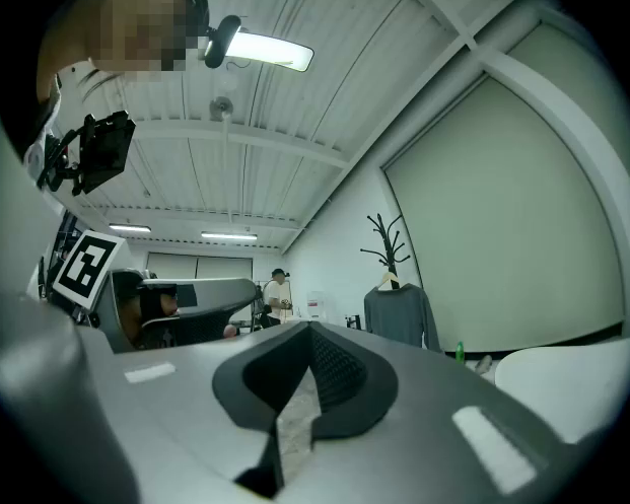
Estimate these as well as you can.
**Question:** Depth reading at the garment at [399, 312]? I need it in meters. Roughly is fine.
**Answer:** 0.9 meters or so.

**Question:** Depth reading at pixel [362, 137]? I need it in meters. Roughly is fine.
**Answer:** 1.5 meters or so.

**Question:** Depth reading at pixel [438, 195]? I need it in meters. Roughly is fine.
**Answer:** 1.1 meters or so.

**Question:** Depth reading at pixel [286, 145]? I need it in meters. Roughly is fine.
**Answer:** 1.4 meters or so.

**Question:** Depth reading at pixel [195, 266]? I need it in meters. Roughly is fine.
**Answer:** 4.0 meters or so.

